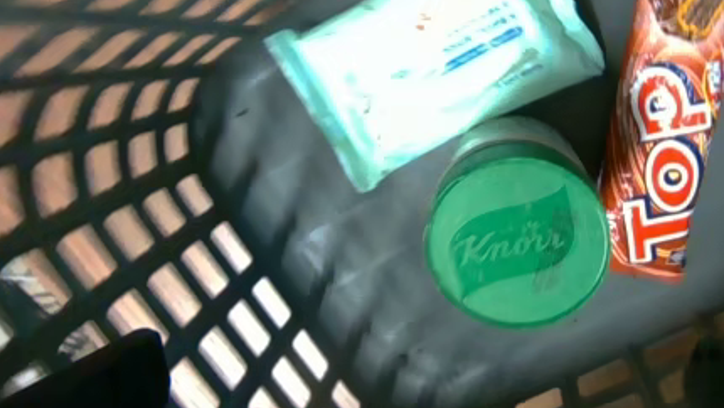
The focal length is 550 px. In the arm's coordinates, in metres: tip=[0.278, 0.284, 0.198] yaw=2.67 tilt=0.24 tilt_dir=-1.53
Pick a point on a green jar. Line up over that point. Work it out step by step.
Green jar: pixel (516, 233)
Where the gripper would land: (452, 195)
Error right in the picture ≈ 0.022 m
Error up in the picture ≈ -0.012 m
Picture right, in the arm's axes = (cos(yaw), sin(yaw)) = (cos(2.67), sin(2.67)) = (-0.891, 0.454)
Picture up, in the arm's axes = (-sin(yaw), cos(yaw)) = (-0.454, -0.891)
Move = error right × picture right + error up × picture up = 0.022 × (-0.891, 0.454) + (-0.012) × (-0.454, -0.891) = (-0.014, 0.021) m
Target = tip + move = (0.278, 0.284) + (-0.014, 0.021) = (0.264, 0.305) m
Length of the move = √((-0.014)² + 0.021²) = 0.025 m
Lined up already (within 0.02 m)? 0.025 ≥ 0.02, so no
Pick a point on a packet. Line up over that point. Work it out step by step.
Packet: pixel (468, 41)
Where the gripper would land: (452, 195)
Error right in the picture ≈ 0.002 m
Error up in the picture ≈ 0.051 m
Picture right, in the arm's axes = (cos(yaw), sin(yaw)) = (cos(2.67), sin(2.67)) = (-0.891, 0.454)
Picture up, in the arm's axes = (-sin(yaw), cos(yaw)) = (-0.454, -0.891)
Move = error right × picture right + error up × picture up = 0.002 × (-0.891, 0.454) + 0.051 × (-0.454, -0.891) = (-0.025, -0.045) m
Target = tip + move = (0.278, 0.284) + (-0.025, -0.045) = (0.253, 0.239) m
Length of the move = √((-0.025)² + (-0.045)²) = 0.051 m
Lined up already (within 0.02 m)? 0.051 ≥ 0.02, so no
